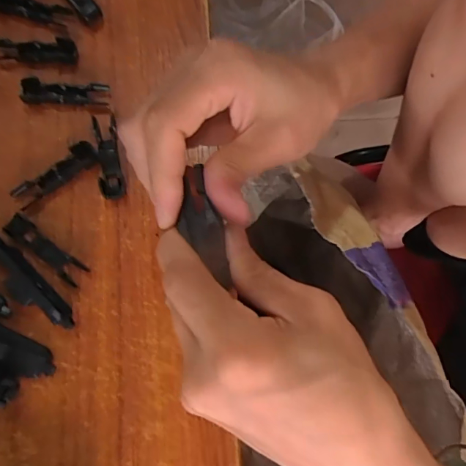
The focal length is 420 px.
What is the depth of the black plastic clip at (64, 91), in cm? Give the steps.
Edges: (20, 85), (108, 92)
True size ≈ 5.7 cm
Size in the image = √((108 - 20)² + (92 - 85)²) = 88 px
Depth = focal length × true size / size in the image = 420 × 5.7 / 88 = 27.2 cm
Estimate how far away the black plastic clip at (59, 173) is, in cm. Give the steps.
Edges: (16, 198), (93, 146)
True size ≈ 5.7 cm
Size in the image = √((93 - 16)² + (198 - 146)²) = 93 px
Depth = focal length × true size / size in the image = 420 × 5.7 / 93 = 25.7 cm
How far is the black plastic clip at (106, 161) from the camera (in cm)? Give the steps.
Edges: (110, 115), (120, 198)
True size ≈ 5.2 cm
Size in the image = √((120 - 110)² + (198 - 115)²) = 84 px
Depth = focal length × true size / size in the image = 420 × 5.2 / 84 = 26.0 cm
